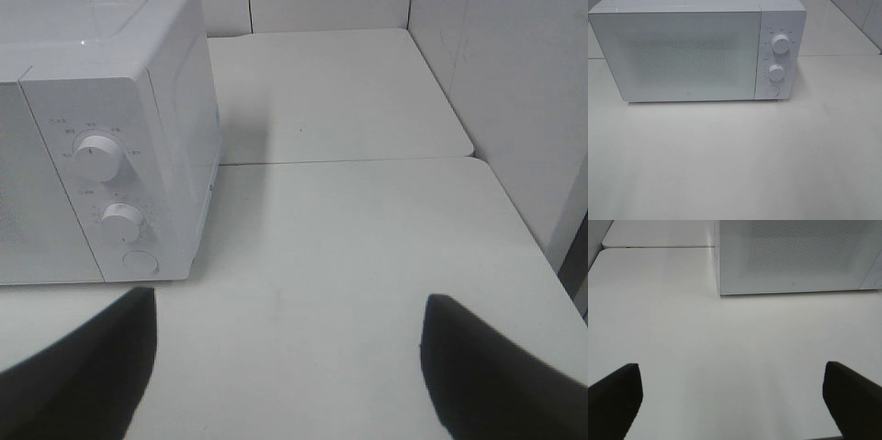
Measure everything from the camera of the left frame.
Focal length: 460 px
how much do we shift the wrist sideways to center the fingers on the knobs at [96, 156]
15.9cm left or so.
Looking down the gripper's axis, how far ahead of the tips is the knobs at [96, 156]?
About 27.8cm.
